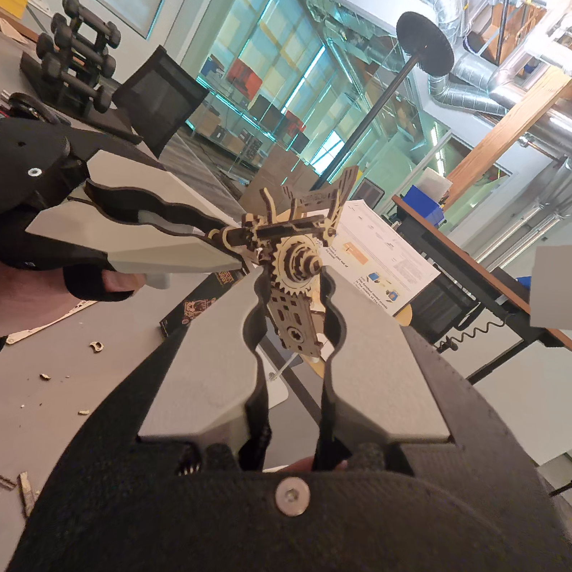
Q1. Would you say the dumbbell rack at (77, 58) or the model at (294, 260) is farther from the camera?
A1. My answer is the dumbbell rack.

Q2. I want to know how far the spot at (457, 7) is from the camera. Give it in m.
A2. 2.47 metres from the camera.

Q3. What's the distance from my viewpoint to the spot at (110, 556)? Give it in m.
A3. About 0.04 metres from the camera.

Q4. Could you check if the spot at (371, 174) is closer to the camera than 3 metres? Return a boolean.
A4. False

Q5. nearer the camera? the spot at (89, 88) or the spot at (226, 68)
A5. The spot at (89, 88) is closer to the camera.

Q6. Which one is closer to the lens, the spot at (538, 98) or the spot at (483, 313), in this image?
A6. Should be the spot at (538, 98).

